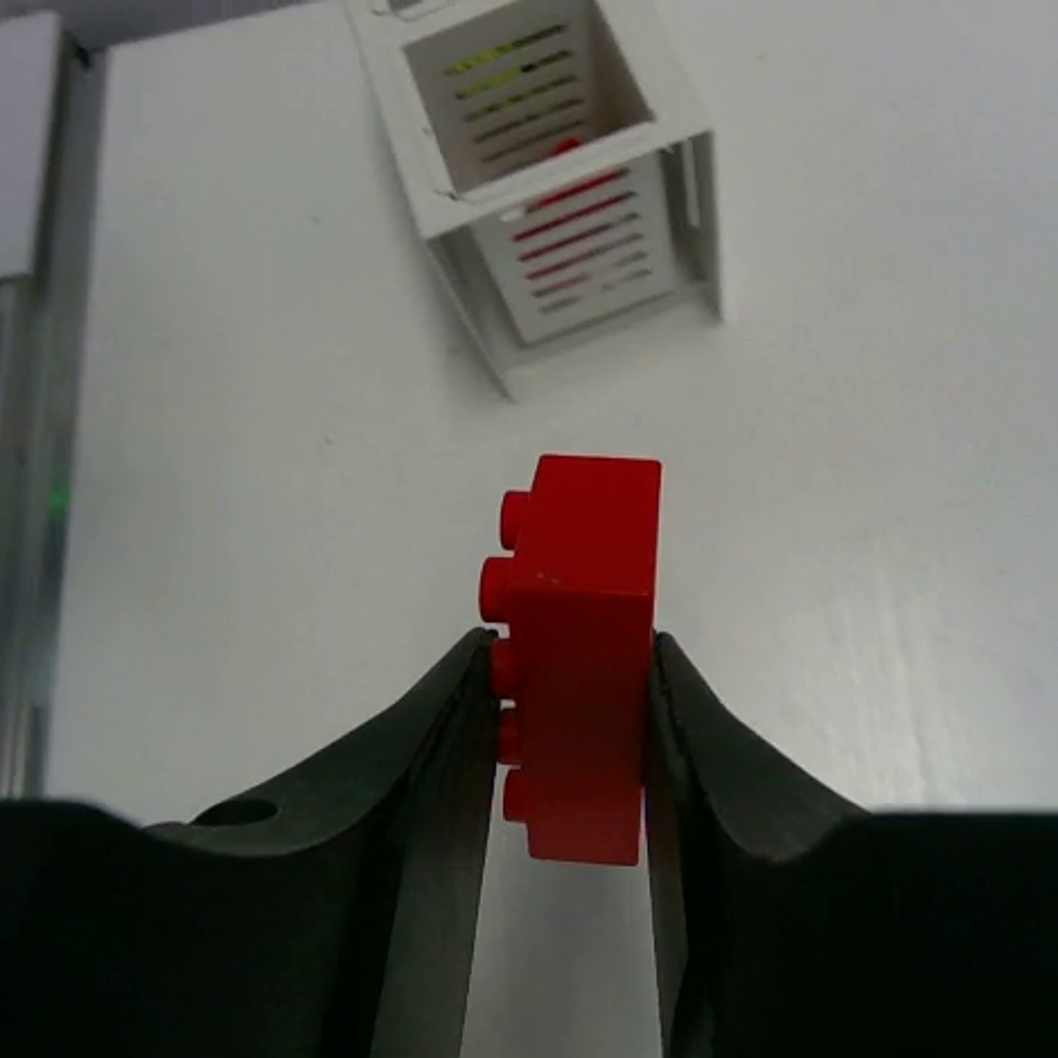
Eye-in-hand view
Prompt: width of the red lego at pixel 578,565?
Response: ~22 mm

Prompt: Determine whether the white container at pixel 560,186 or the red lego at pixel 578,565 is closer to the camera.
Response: The red lego

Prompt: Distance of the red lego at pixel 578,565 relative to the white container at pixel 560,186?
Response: ~225 mm

